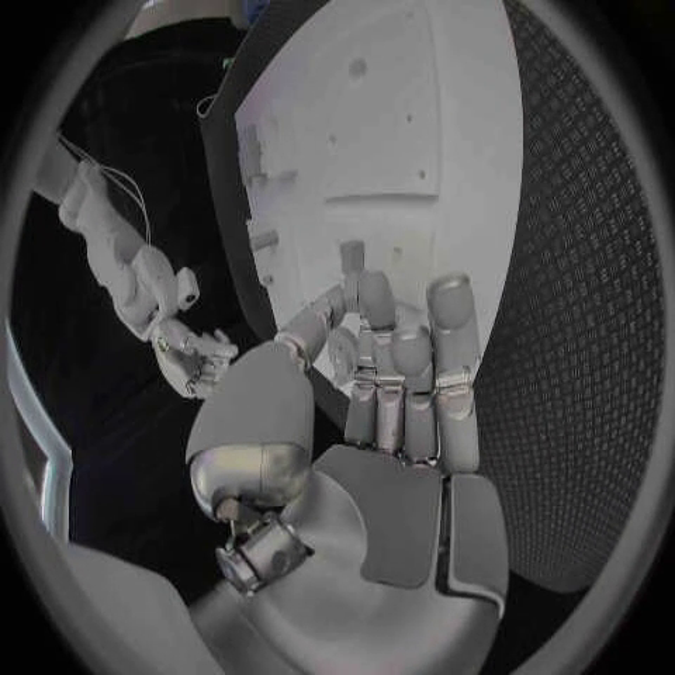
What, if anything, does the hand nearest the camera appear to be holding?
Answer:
It appears to be holding a small grey cylindrical piece near the tip of its thumb.
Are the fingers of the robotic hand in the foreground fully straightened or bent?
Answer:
The fingers are bent.
What is the Euclidean distance between the spot at pixel (346, 266) and the small peg at (353, 255)? Roughly is fine. Don't use digits.
Answer:
One centimetre.
Tell me which of the spot at pixel (369, 263) and the spot at pixel (228, 142) is more distant from the lens.
Answer:
The spot at pixel (228, 142).
So how far is the spot at pixel (369, 263) from the spot at pixel (228, 142)? Roughly is fine. Don't use digits.
Answer:
Thirty-eight centimetres.
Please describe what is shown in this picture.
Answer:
A grey robotic hand is positioned over a pale panel with small holes and protrusions, beside a dark textured surface, while another robotic arm is visible on the left against a dark background.
Has the small peg at (353, 255) got more than 8.9 centimetres of space between it and the camera?
Answer:
Yes.
